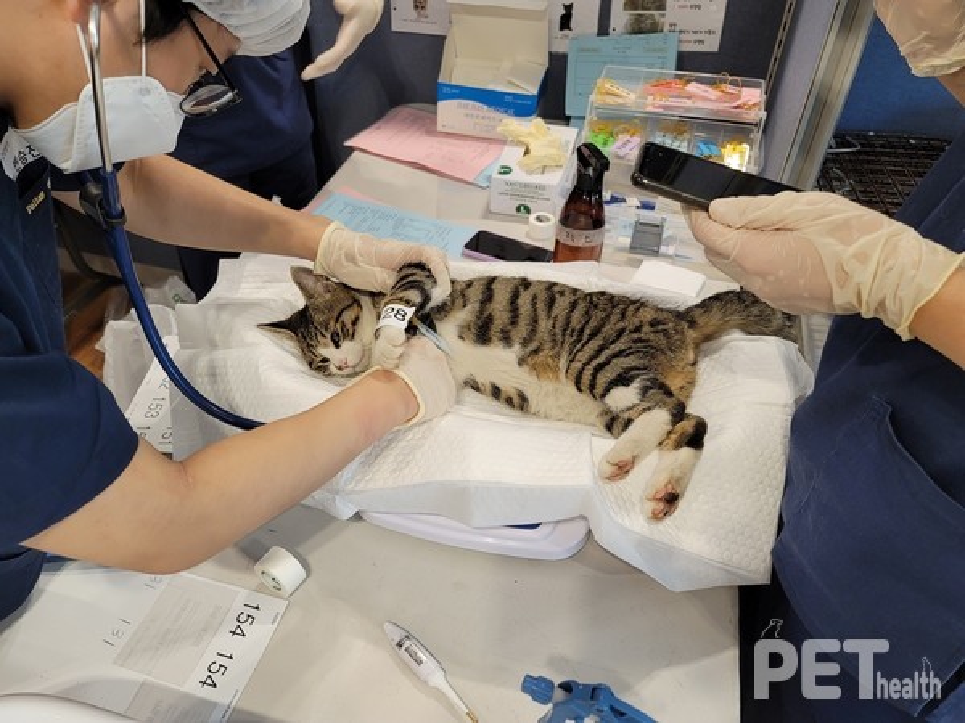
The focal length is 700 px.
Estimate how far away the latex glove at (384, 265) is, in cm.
96.3
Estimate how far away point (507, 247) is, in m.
1.15
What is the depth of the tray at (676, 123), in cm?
140.5
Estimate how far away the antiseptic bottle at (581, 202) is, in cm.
104.2
